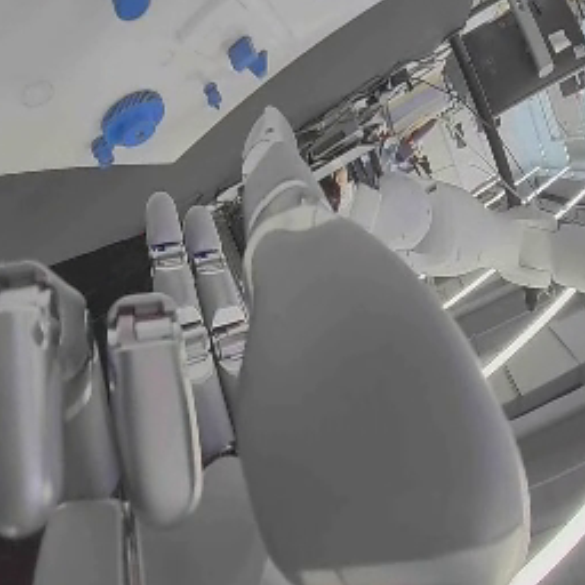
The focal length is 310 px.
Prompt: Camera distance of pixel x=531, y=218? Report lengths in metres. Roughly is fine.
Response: approx. 0.41 m

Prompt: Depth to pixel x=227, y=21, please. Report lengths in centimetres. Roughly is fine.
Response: approx. 20 cm

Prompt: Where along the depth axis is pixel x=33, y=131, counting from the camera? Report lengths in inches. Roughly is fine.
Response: approx. 7 in

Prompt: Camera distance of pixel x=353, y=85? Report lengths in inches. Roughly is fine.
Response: approx. 22 in

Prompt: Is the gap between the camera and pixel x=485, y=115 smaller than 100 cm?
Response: yes

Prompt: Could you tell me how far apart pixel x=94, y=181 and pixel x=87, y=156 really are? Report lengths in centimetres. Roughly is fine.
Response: approx. 8 cm

